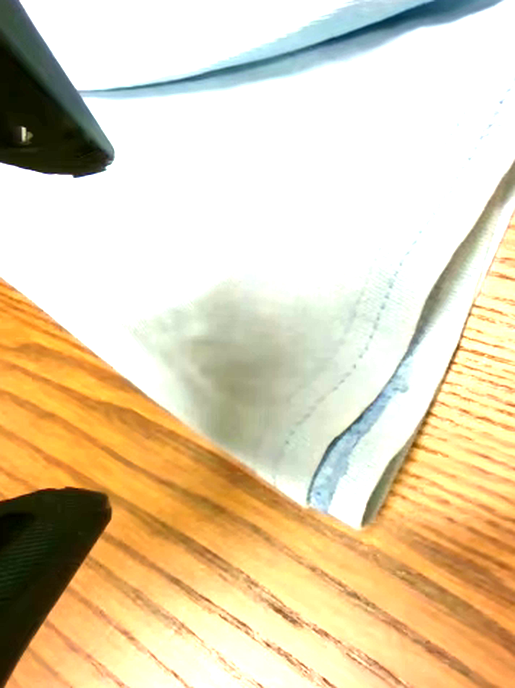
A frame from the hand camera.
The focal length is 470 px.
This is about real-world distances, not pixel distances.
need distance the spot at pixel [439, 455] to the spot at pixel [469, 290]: ~4.1 cm
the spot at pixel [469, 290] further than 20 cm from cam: No
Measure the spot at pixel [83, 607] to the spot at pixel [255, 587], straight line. ~5.6 cm
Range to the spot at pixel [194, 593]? ~12.6 cm
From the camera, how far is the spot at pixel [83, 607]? ~13.8 cm
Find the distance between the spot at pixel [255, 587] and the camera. ~12.0 cm
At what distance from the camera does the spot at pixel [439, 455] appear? ~11.0 cm
